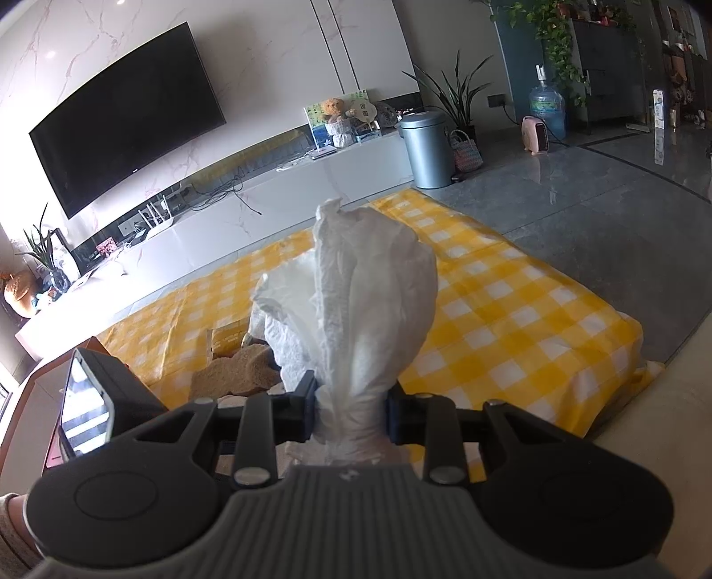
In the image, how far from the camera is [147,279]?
1611 mm

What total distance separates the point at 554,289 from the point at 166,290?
1782 millimetres

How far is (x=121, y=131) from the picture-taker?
1269mm

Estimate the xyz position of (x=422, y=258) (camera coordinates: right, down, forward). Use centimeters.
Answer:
(2.6, -1.5, 12.0)

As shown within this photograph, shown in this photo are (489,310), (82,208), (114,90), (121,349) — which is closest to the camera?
(489,310)

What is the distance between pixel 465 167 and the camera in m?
1.64

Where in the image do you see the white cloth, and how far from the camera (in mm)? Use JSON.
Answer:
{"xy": [356, 311], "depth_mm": 107}

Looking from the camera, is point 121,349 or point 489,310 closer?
point 489,310

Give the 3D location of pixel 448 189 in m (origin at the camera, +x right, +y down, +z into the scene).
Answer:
(0.475, -0.550, 1.544)

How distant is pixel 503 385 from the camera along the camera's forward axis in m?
0.27

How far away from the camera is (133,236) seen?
5.386 ft

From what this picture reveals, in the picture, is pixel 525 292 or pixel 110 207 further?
pixel 110 207

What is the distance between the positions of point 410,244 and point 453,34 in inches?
88.75

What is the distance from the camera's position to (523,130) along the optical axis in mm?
1674

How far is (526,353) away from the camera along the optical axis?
287mm

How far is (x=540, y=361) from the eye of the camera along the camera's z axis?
0.28 metres

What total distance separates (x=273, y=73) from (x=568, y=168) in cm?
166.7

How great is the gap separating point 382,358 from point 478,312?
0.913 feet
